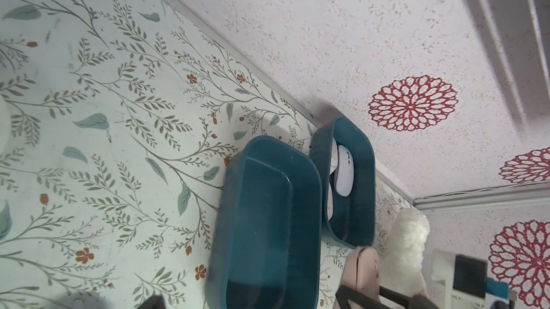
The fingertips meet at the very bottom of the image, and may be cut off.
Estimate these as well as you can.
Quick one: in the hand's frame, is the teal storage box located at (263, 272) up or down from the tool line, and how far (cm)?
down 23.9
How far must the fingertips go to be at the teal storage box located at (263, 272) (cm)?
33.2
